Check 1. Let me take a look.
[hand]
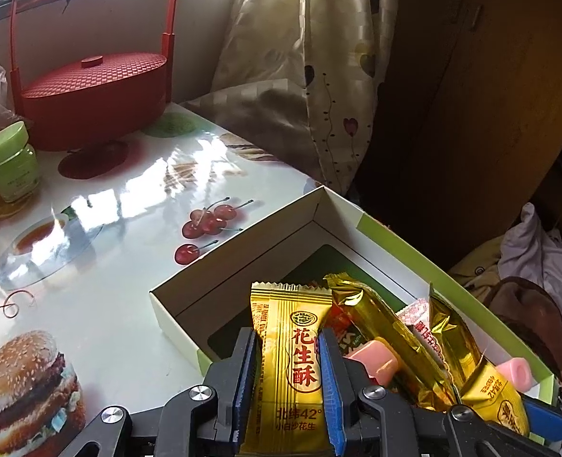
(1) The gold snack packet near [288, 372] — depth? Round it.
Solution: roughly 4 inches
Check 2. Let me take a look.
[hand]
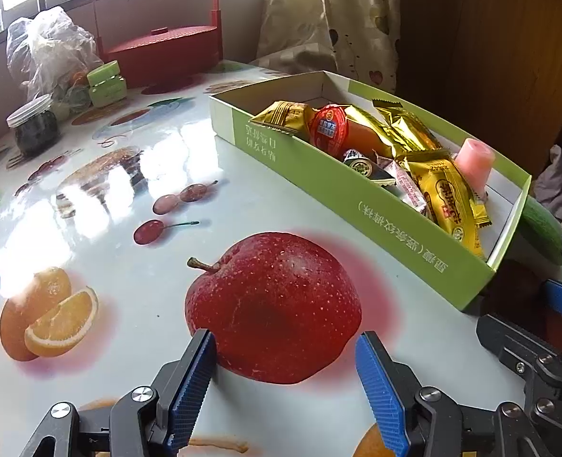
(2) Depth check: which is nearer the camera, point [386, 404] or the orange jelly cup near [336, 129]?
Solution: point [386, 404]
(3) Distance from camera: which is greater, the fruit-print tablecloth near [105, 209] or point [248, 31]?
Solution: point [248, 31]
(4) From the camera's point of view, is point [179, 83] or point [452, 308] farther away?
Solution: point [179, 83]
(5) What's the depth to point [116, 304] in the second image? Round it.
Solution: roughly 5 inches
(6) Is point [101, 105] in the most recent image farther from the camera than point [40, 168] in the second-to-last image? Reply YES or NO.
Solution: YES
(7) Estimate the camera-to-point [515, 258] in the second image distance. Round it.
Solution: roughly 6 inches
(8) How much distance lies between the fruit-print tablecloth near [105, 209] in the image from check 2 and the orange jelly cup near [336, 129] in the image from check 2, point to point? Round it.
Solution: roughly 7 inches
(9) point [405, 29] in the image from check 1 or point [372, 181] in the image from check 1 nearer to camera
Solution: point [405, 29] in the image from check 1
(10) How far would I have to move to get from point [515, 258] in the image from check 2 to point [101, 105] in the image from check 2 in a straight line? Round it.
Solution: roughly 19 inches
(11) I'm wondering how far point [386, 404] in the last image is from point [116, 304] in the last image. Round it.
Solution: roughly 5 inches
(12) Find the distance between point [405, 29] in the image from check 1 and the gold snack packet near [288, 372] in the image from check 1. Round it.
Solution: roughly 33 inches
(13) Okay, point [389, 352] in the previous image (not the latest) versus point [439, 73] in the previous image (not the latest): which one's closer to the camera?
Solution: point [389, 352] in the previous image (not the latest)
